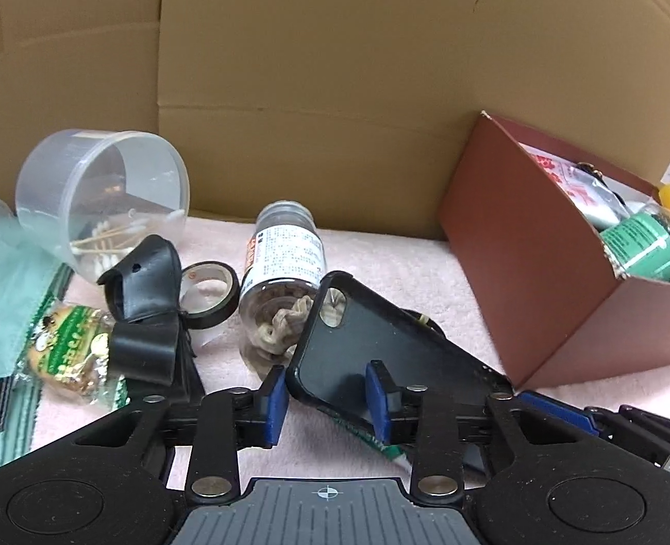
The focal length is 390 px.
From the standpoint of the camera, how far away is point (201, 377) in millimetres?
185

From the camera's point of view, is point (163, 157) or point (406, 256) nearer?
point (163, 157)

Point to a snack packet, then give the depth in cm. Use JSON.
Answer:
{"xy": [67, 345], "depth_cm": 15.7}

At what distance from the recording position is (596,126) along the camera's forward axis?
0.930 ft

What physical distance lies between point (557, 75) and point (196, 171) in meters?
0.297

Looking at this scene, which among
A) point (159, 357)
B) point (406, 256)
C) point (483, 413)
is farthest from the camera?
point (406, 256)

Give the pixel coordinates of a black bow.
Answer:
(145, 314)

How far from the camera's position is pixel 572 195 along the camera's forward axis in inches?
8.97

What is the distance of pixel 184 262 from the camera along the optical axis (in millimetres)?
239

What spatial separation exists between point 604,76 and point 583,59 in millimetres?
33

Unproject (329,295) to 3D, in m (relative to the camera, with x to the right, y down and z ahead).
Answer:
(-0.002, 0.010, 0.161)

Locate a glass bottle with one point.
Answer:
(284, 262)

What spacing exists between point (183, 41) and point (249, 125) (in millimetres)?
77

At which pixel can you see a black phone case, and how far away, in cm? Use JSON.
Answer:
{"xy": [392, 345], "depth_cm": 16.1}

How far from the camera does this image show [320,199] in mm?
305

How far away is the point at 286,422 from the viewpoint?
0.583 ft

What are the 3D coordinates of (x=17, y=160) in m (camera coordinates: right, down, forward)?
(-0.251, -0.092, 0.220)

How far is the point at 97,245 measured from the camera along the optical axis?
0.194 metres

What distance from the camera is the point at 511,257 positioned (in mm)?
229

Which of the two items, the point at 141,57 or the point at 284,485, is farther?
the point at 141,57

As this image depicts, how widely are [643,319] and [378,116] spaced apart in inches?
8.79

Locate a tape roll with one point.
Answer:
(209, 293)
